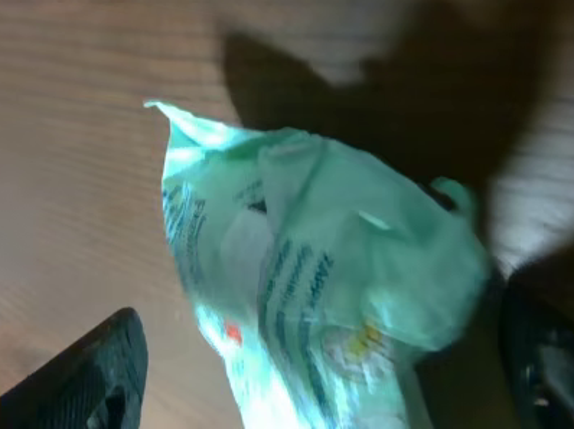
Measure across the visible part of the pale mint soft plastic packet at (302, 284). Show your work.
Physical size ≈ 5.7 cm
Edges: (175, 258), (465, 319)
Apparent size = √((465 - 175)² + (319 - 258)²) = 296 px
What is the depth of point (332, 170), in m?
0.08
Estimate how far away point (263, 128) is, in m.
0.11
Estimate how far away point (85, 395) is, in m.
0.07
